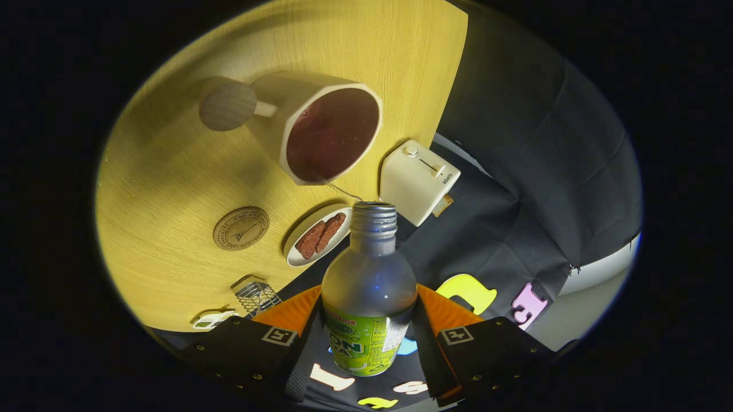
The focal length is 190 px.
the surface at (321, 204) camera depth: 352 millimetres
the round cork coaster at (241, 228) camera depth: 216 millimetres
the green label at (368, 343) camera depth: 94 millimetres
the surface at (298, 305) camera depth: 101 millimetres
the surface at (371, 100) camera depth: 103 millimetres
